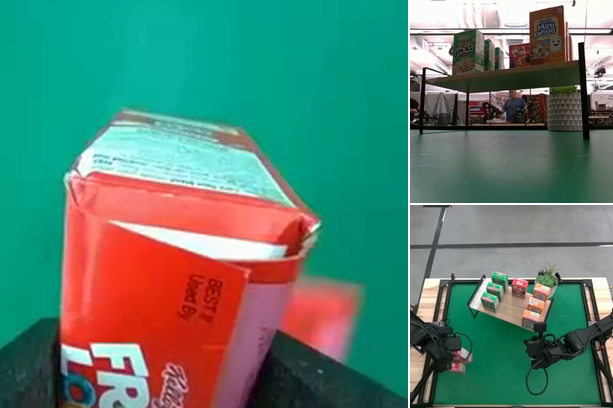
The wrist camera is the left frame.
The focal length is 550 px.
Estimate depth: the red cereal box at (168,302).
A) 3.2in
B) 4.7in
A) 3.2in
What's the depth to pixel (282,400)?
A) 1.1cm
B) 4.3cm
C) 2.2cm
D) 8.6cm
D) 8.6cm
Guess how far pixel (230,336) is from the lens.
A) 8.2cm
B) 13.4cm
A) 8.2cm
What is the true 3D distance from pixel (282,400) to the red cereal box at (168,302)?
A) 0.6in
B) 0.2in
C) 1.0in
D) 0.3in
C) 1.0in
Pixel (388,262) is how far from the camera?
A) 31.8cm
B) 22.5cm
A) 31.8cm
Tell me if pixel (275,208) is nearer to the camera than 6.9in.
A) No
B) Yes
B) Yes
